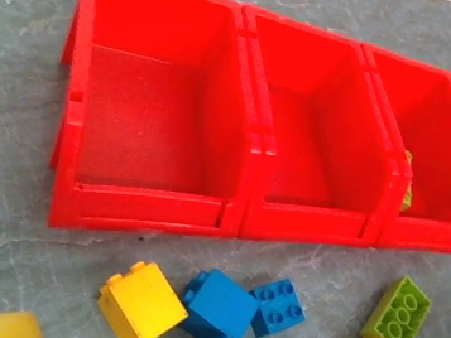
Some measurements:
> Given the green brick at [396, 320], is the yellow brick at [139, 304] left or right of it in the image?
Left
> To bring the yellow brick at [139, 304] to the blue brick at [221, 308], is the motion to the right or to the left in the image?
Right
